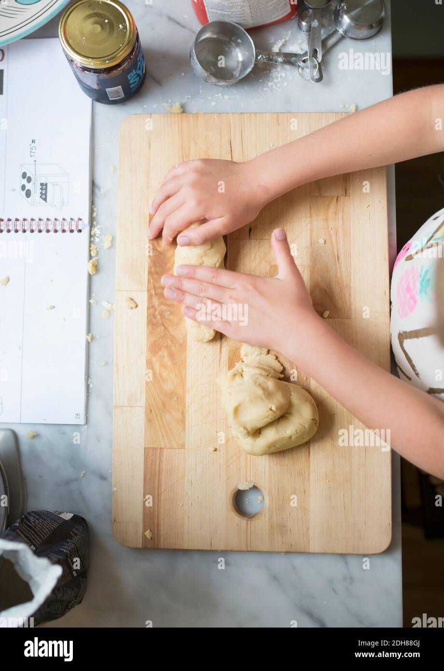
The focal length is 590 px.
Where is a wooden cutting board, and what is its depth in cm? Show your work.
Location: (183, 371)
Endpoints: (240, 117), (243, 550)
Apparent size = √((243 − 240)² + (550 − 117)²) = 433 px
Physical size ≈ 41.7 cm
Depth = focal length × physical size ÷ apparent size = 590 × 41.7 ÷ 433 = 56.8 cm
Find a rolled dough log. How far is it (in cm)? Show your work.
Location: (201, 258)
Endpoints: (198, 342), (199, 223)
Apparent size = √((199 − 198)² + (342 − 223)²) = 119 px
Physical size ≈ 11.1 cm
Depth = focal length × physical size ÷ apparent size = 590 × 11.1 ÷ 119 = 55.0 cm
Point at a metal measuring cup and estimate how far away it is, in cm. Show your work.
Location: (230, 53)
Endpoints: (189, 51), (314, 65)
Apparent size = √((314 − 189)² + (65 − 51)²) = 126 px
Physical size ≈ 12.5 cm
Depth = focal length × physical size ÷ apparent size = 590 × 12.5 ÷ 126 = 58.5 cm
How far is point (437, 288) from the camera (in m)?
0.484
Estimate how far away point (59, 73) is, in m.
0.612
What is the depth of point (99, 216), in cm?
60.9
